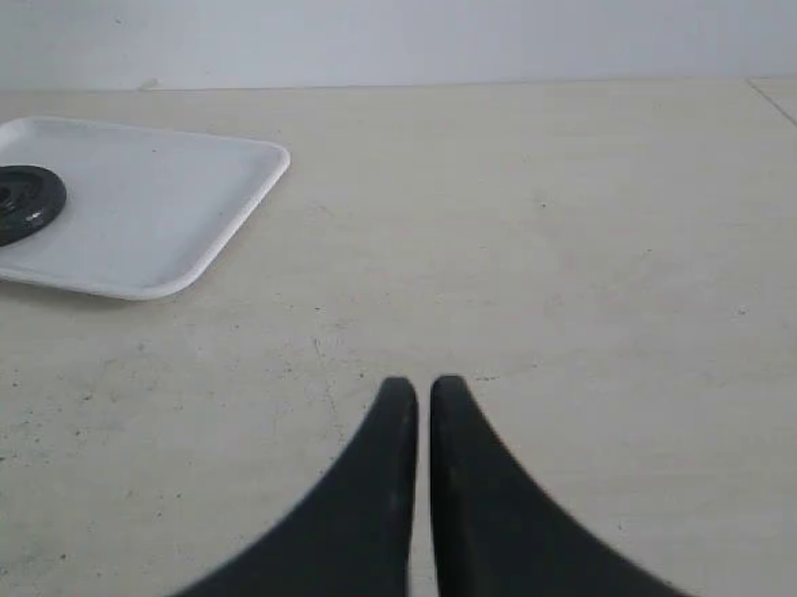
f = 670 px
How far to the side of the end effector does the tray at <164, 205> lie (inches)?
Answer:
Left by 7.5 inches
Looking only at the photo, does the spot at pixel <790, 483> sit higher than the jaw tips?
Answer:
No
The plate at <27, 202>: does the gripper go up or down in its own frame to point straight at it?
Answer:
Down
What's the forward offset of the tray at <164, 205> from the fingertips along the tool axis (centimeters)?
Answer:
Approx. 36.8 centimeters
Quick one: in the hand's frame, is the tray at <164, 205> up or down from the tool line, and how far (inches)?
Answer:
Down by 2.9 inches
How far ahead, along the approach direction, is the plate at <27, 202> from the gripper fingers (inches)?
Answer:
Approx. 13.4 inches
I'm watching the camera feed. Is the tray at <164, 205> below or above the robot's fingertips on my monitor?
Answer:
Above
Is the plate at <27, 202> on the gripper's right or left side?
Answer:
Left
